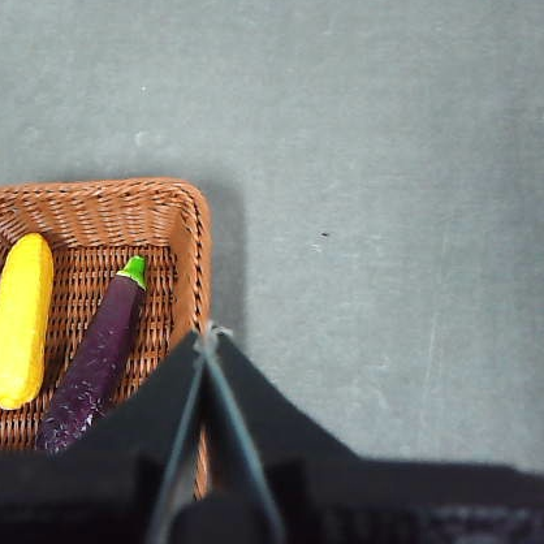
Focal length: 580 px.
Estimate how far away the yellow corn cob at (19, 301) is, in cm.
42.0
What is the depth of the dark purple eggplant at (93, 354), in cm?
39.4
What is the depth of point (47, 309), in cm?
43.2
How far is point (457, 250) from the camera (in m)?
0.462
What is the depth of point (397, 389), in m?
0.423
